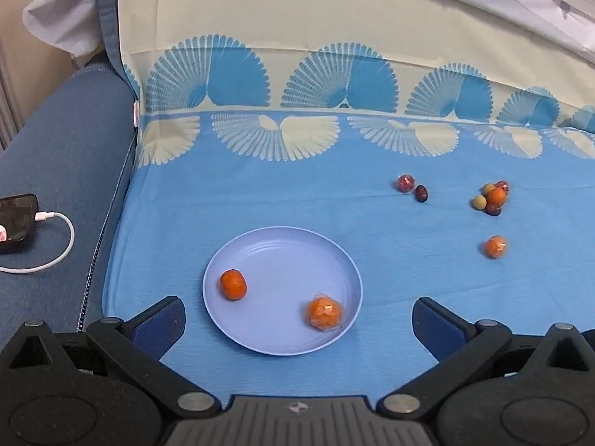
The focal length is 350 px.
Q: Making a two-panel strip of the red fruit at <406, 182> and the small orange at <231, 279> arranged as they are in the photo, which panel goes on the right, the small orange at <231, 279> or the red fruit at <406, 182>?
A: the red fruit
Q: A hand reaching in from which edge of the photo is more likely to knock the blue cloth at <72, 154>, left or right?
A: left
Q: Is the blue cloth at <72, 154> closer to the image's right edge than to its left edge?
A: no
